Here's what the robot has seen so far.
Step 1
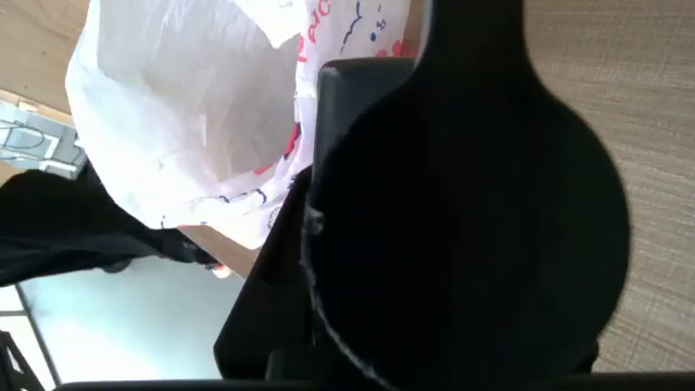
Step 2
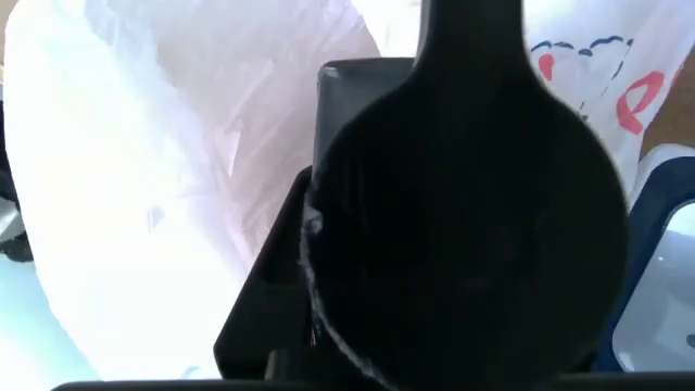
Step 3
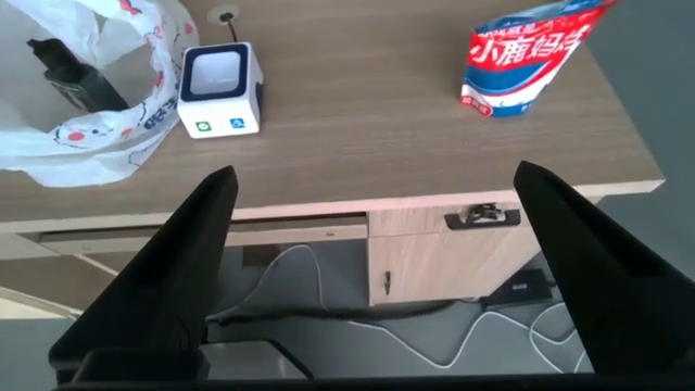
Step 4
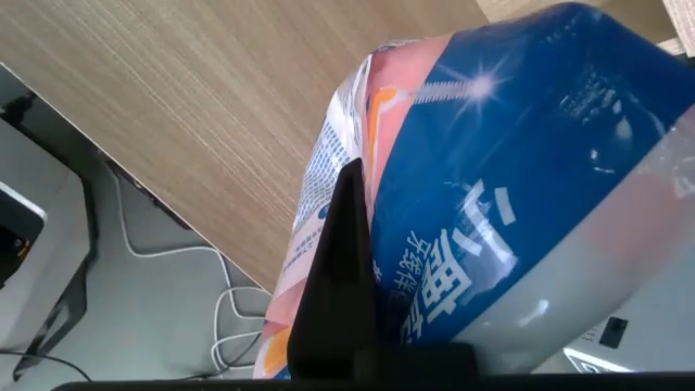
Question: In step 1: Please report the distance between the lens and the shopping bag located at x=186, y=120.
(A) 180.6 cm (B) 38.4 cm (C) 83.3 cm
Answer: (B) 38.4 cm

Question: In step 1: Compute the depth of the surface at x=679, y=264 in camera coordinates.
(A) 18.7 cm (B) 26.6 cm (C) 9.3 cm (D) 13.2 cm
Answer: (A) 18.7 cm

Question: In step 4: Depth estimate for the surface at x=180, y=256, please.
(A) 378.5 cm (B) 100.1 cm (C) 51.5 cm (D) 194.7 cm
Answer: (B) 100.1 cm

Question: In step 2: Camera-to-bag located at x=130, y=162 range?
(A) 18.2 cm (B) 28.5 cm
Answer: (A) 18.2 cm

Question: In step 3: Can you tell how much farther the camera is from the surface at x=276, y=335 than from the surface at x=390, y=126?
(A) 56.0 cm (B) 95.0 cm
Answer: (A) 56.0 cm

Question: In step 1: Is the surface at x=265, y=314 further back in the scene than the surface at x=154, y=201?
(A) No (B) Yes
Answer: (A) No

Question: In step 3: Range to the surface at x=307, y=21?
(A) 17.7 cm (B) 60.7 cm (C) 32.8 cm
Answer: (B) 60.7 cm

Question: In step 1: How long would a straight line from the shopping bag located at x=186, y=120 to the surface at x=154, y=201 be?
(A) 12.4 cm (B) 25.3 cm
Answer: (A) 12.4 cm

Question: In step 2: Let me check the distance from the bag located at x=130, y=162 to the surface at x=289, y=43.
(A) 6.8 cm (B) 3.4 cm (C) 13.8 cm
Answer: (C) 13.8 cm

